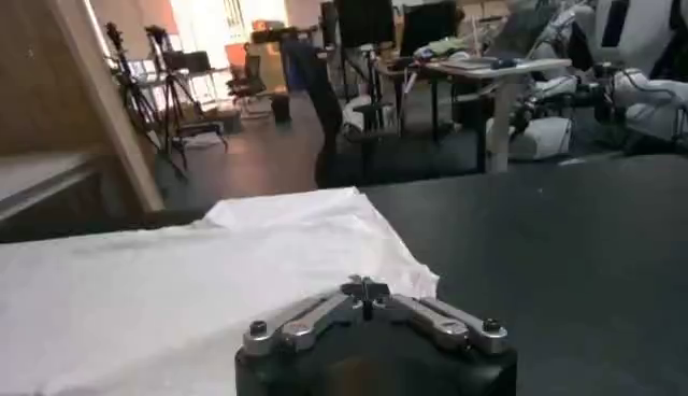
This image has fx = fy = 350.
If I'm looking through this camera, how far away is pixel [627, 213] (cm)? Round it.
approx. 35 centimeters

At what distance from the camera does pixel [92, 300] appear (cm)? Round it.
approx. 33 centimeters

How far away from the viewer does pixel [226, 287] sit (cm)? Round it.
approx. 32 centimeters

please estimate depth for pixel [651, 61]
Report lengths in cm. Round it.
approx. 140 centimeters

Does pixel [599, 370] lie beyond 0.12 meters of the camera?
yes

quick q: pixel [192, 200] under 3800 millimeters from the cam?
yes

